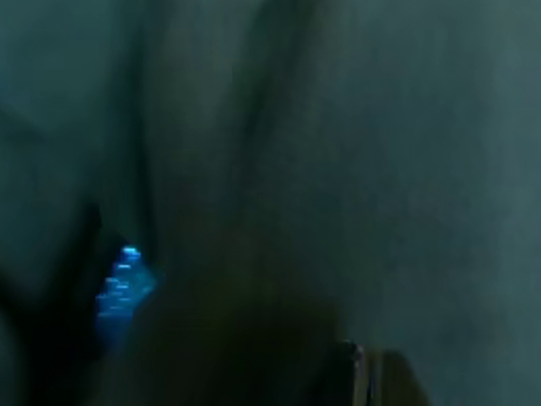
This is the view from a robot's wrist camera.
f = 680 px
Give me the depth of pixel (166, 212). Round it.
I'd say 7 inches.
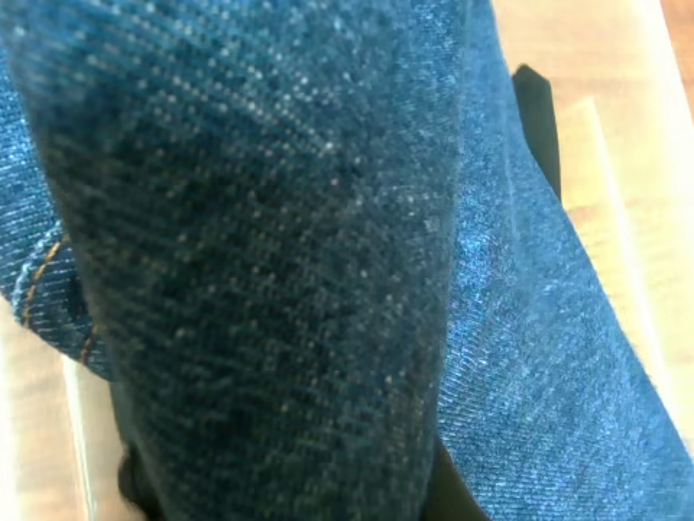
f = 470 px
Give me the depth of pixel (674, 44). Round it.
I'd say 14 inches.
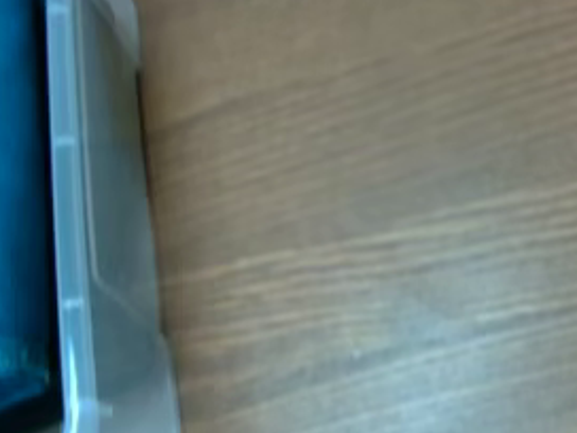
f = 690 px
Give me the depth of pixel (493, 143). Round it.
I'd say 16 inches.
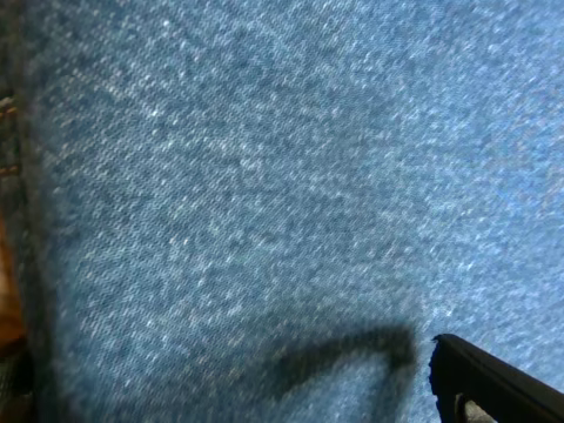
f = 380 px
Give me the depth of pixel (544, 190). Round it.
I'd say 5 inches.
